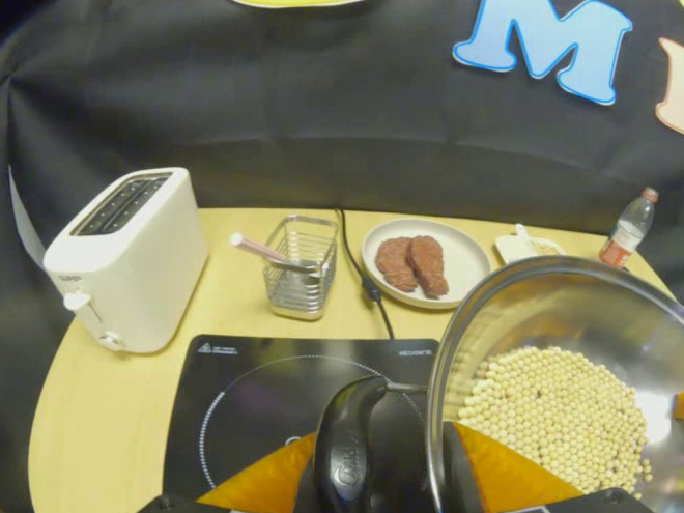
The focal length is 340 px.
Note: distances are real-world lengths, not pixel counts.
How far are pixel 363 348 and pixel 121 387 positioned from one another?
301mm

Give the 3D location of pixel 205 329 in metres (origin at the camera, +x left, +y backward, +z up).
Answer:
(0.180, -0.397, -0.102)

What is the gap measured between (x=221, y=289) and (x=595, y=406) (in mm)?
470

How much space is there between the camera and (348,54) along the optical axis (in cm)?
43.9

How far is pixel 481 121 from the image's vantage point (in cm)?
51.9

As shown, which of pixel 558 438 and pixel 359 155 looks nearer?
pixel 558 438

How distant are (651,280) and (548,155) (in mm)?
427

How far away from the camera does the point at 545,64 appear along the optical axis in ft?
1.377

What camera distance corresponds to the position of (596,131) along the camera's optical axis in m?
0.495

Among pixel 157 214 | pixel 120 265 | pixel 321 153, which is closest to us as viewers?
pixel 120 265

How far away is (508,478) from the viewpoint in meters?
0.073

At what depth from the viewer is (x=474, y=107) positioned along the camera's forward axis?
1.642 feet

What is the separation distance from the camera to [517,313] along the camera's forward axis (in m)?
0.192

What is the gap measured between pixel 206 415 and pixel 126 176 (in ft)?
1.226

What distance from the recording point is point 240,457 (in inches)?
8.75

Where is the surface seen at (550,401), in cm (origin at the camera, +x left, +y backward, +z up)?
(-13.6, -16.6, -10.7)

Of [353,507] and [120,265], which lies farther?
[120,265]

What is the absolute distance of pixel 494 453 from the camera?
0.301 feet

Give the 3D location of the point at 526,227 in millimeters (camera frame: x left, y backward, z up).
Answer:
(-409, -657, 83)

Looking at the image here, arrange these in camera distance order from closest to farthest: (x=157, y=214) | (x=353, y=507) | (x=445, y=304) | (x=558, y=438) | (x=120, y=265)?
1. (x=353, y=507)
2. (x=558, y=438)
3. (x=120, y=265)
4. (x=157, y=214)
5. (x=445, y=304)

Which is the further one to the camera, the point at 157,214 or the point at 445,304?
the point at 445,304

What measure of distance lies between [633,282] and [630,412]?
116 mm

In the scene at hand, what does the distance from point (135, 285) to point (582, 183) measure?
826 millimetres
